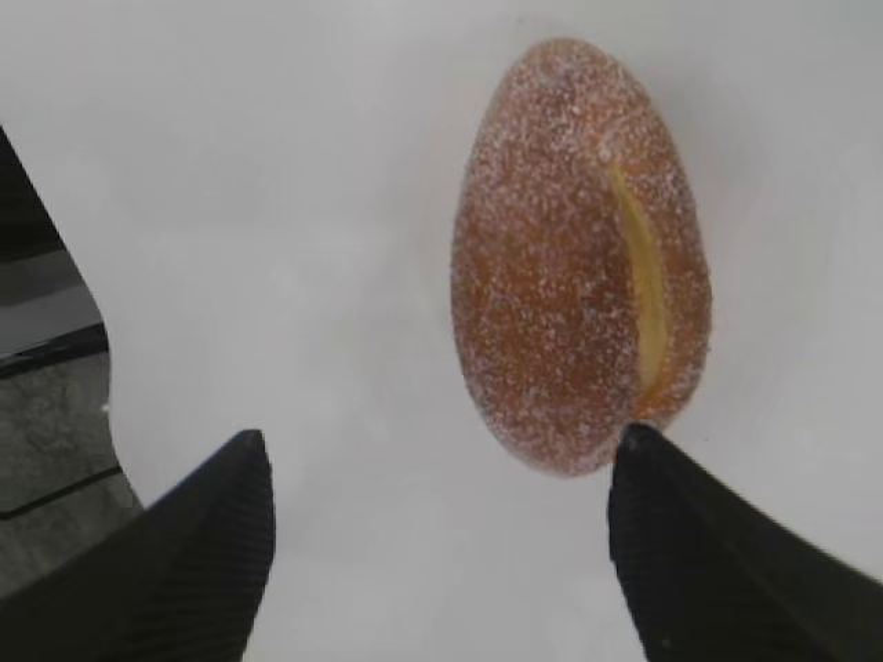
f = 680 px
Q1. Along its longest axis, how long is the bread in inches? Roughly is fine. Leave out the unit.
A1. 4

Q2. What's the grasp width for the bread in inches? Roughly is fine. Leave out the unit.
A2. 2

